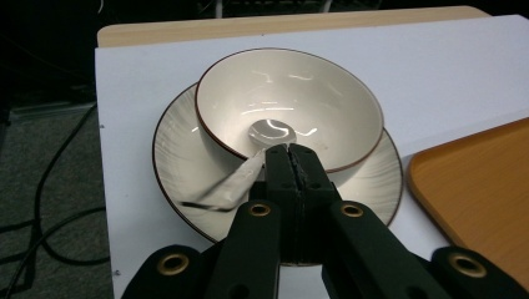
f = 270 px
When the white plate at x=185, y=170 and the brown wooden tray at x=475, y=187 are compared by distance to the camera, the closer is the white plate.
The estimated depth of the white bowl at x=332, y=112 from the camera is 20.4 cm.
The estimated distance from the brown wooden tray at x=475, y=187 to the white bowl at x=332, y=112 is 15.3 cm.
